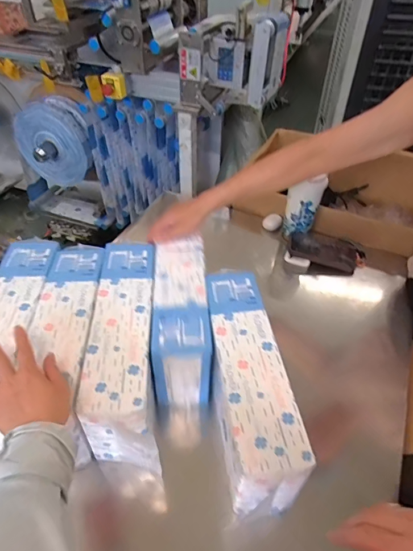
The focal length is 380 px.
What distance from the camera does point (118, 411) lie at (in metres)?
0.487

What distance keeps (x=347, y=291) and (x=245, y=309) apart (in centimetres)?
43.2

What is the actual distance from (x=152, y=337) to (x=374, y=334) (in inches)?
23.85

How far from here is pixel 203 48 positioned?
3.772ft

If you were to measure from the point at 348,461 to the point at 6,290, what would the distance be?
92.7 centimetres

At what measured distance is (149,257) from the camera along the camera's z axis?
69.2 centimetres

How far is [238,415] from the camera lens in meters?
0.486

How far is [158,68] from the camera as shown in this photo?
1401 mm

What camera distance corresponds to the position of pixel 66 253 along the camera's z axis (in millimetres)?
693

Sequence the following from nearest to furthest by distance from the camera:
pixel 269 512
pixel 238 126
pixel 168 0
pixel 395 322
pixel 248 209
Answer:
pixel 269 512 → pixel 395 322 → pixel 248 209 → pixel 168 0 → pixel 238 126

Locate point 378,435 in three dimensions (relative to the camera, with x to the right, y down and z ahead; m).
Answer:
(0.435, 0.405, 0.974)

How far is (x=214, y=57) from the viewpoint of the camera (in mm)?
1173

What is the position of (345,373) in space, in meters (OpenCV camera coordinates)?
(0.362, 0.255, 1.003)

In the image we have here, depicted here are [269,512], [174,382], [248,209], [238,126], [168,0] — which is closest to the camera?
[269,512]

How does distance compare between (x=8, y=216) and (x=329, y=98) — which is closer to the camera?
(x=329, y=98)

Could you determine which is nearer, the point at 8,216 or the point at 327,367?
the point at 327,367

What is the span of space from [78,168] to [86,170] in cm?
3.7

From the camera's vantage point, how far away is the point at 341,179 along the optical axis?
130.3 centimetres

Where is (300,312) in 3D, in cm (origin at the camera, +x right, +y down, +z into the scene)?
(25.2, 9.9, 103.5)

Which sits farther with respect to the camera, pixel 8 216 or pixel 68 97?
pixel 8 216

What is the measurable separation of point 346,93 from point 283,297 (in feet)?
2.862

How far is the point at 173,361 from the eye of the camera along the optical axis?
57.1cm

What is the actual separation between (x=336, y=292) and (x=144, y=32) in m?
0.968
